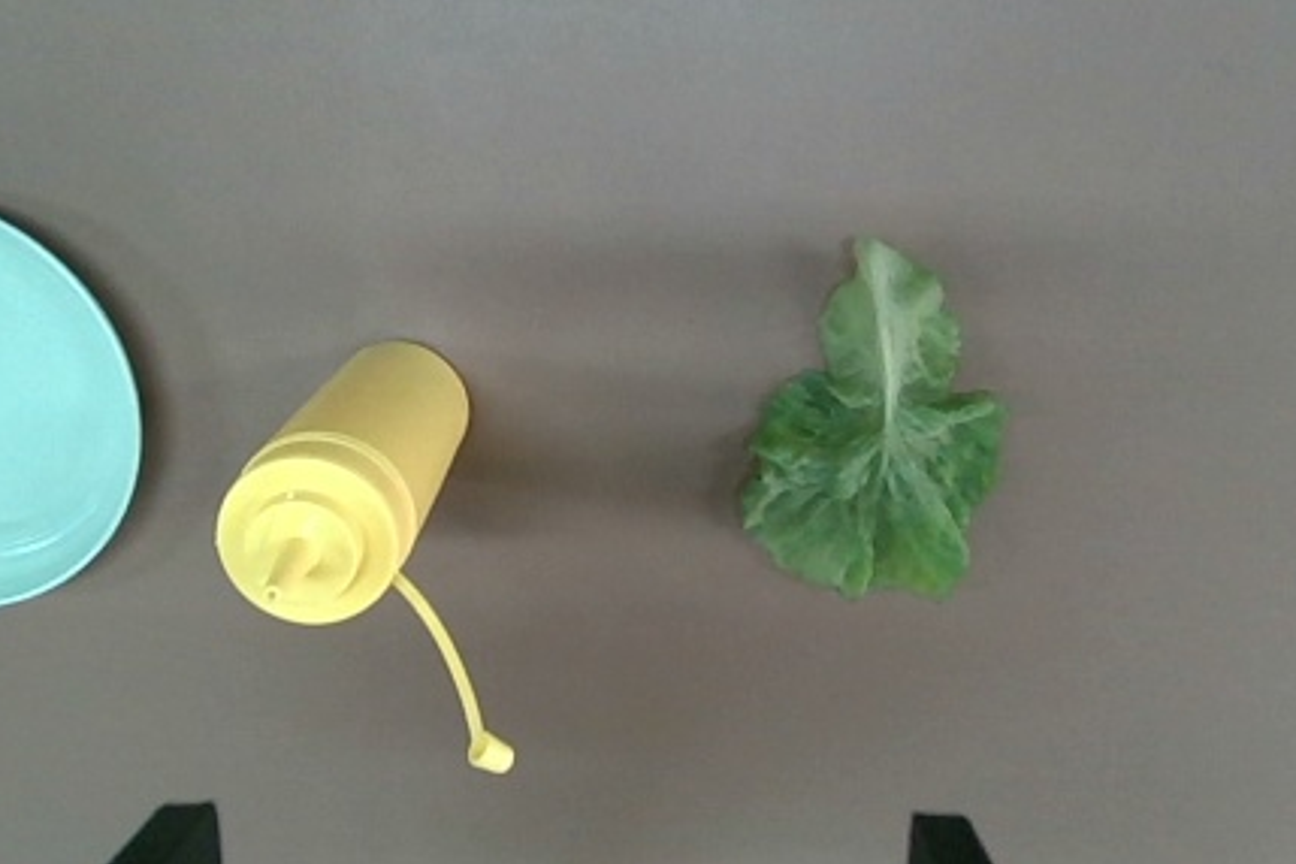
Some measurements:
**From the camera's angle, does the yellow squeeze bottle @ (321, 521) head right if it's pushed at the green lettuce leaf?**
yes

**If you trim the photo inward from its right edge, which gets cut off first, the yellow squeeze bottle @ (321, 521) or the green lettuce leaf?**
the green lettuce leaf

